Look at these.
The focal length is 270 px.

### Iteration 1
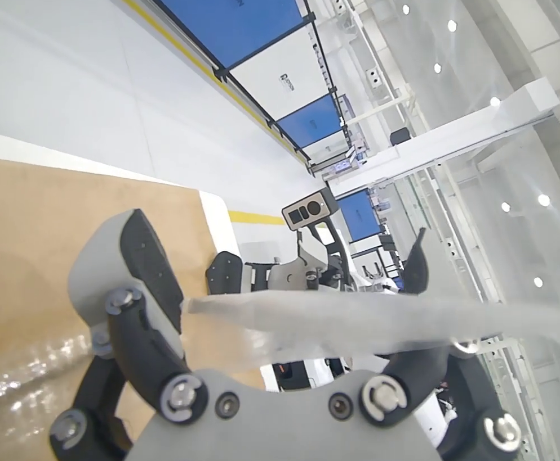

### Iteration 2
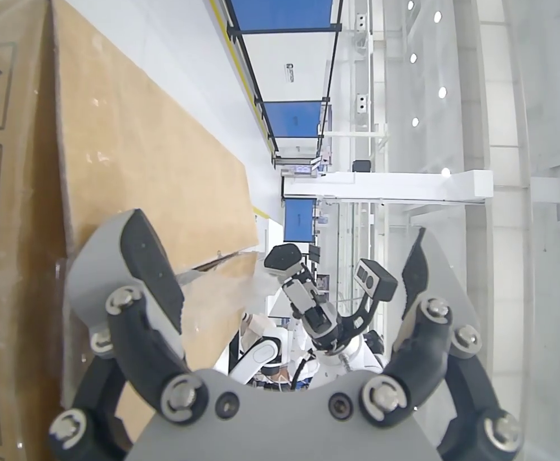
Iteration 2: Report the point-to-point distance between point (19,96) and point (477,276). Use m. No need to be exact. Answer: About 5.8 m apart.
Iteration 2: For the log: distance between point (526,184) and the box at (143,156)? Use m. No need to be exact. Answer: Roughly 5.5 m.
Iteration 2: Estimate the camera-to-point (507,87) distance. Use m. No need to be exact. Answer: That's 3.9 m.
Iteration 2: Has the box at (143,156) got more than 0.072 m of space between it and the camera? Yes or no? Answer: yes
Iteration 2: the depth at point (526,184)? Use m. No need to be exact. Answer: Roughly 4.0 m.
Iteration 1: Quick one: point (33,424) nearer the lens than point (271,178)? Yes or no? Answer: yes
